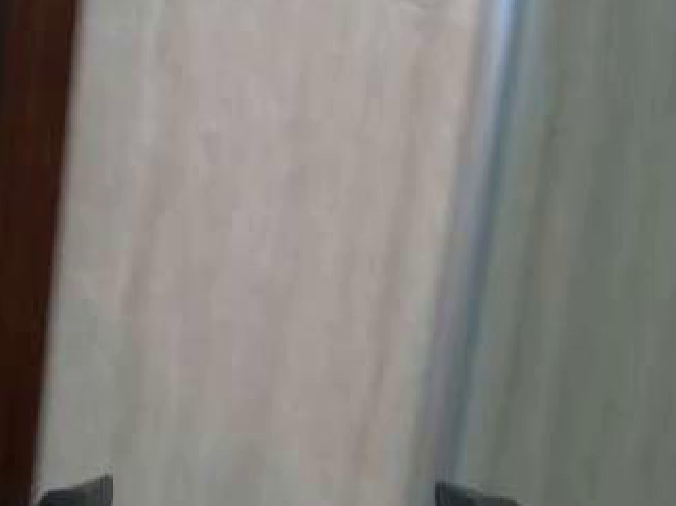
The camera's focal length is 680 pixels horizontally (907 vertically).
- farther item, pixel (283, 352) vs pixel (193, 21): pixel (283, 352)
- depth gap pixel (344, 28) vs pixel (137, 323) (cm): 10.2
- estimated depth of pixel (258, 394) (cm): 70.9
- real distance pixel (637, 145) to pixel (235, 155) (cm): 40.1
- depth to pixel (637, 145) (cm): 72.5
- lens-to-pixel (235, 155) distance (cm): 66.2
